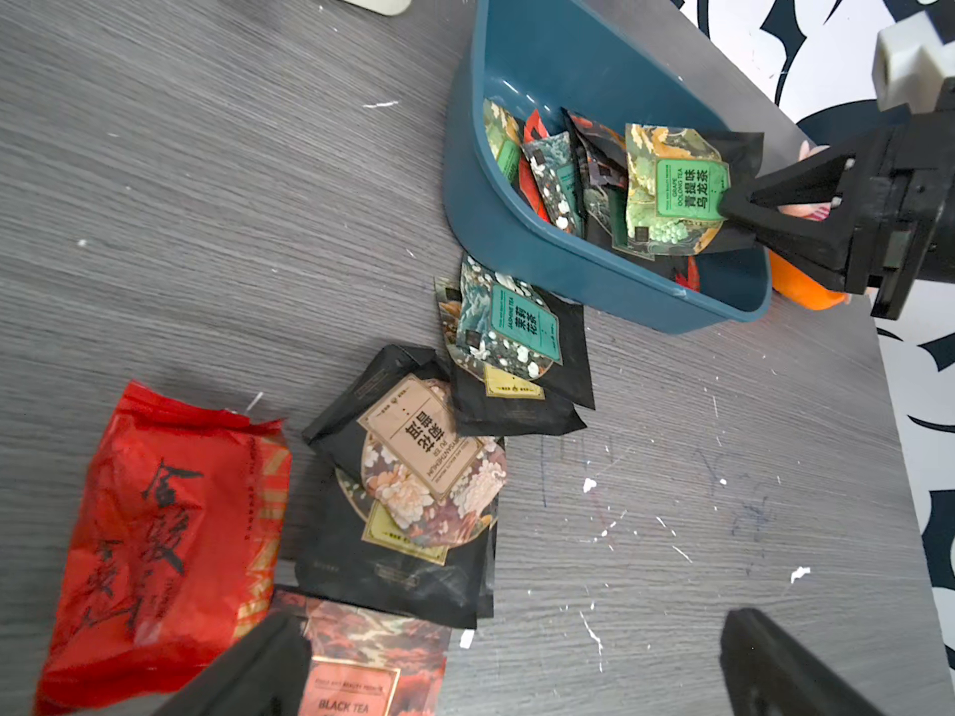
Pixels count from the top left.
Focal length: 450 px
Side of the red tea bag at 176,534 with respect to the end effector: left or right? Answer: left
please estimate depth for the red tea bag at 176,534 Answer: 139 millimeters
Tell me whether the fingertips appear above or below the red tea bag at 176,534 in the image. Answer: below
